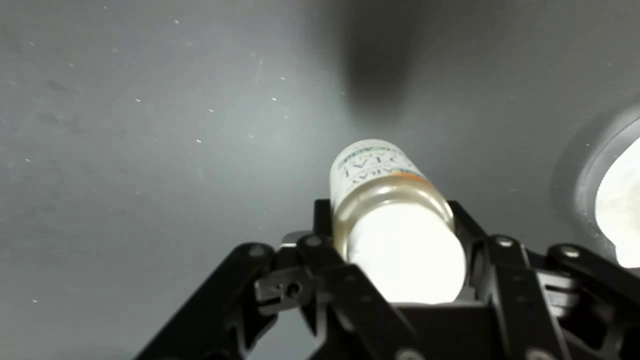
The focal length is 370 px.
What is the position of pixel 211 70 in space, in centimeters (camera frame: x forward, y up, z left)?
(28.4, 8.7, 8.6)

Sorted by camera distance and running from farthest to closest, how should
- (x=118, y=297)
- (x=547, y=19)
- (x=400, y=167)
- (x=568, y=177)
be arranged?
(x=118, y=297) → (x=568, y=177) → (x=547, y=19) → (x=400, y=167)

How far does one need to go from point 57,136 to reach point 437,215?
318mm

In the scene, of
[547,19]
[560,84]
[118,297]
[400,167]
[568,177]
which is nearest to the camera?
[400,167]

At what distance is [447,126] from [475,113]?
0.025 meters

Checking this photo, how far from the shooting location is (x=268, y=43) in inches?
10.84

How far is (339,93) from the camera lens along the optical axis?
0.295 metres

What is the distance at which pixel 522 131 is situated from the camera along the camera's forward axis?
0.311 metres

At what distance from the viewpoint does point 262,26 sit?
0.269 m

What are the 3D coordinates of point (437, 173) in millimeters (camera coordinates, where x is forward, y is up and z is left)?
(329, 7, -103)

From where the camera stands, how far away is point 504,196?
0.340 m

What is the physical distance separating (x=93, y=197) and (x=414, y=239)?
318 millimetres

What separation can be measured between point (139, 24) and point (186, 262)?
228 mm

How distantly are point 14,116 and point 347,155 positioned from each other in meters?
0.288

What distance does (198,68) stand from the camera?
0.931ft

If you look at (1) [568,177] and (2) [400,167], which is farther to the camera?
(1) [568,177]

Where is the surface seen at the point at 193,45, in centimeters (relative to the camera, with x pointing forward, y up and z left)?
(27.5, 10.2, 9.7)

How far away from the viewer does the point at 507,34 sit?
0.901 feet

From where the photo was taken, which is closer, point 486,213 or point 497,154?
point 497,154

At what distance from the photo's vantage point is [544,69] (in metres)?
0.287

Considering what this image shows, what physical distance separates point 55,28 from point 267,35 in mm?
154

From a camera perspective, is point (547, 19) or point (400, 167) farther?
point (547, 19)

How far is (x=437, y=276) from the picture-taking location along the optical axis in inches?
5.48
